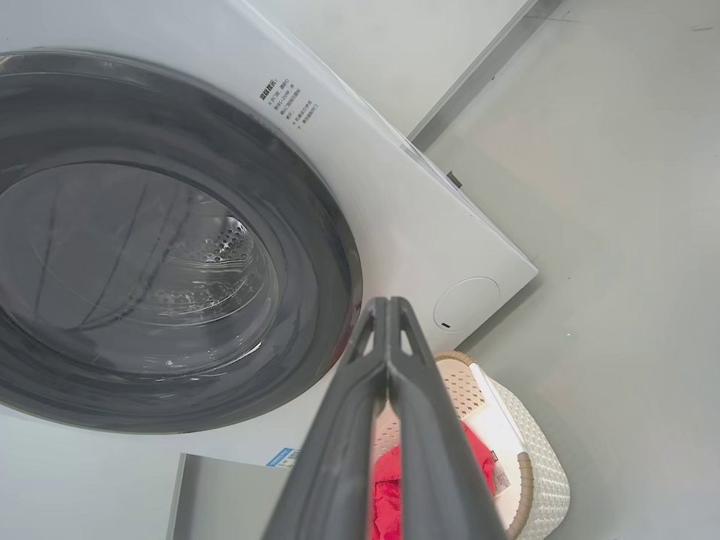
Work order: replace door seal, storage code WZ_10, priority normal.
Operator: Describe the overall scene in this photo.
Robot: A gripper's grey fingers reach into view in front of a white front-loading machine with a large round dark door. Beside it on a smooth grey floor stands a pale woven basket with brown handles, holding something bright red. The view is tilted, so the machine appears at an angle.
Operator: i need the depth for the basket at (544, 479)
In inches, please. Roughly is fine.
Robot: 13 in
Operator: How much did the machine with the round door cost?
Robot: The photo can't tell us that.
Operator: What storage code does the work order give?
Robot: WZ_10
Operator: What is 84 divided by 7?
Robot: 12
